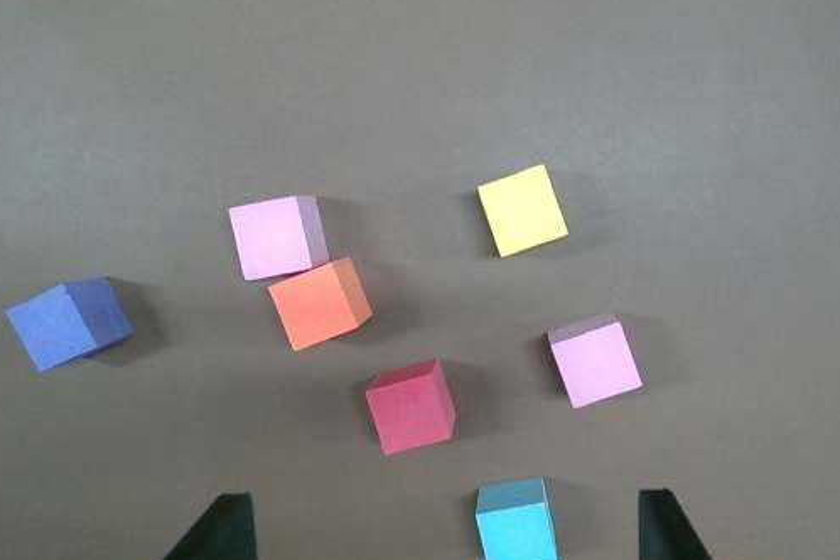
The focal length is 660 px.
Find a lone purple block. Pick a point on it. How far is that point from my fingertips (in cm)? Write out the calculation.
Where the fingertips would meet: at (448, 500), depth: about 16.4 cm
Lone purple block: at (68, 323), depth: about 55.5 cm
Ahead = object depth - fingertip depth = 55.5 - 16.4 = 39.1 cm
Right of the fingertips: about -35.2 cm
Down from the fingertips: about -0.8 cm
Total distance = sqrt(ahead^2 + right^2 + down^2) = sqrt(39.1^2 + (-35.2)^2 + (-0.8)^2) = 52.6 cm
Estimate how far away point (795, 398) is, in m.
0.601
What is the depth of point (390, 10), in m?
0.587
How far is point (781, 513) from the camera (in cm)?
61.1
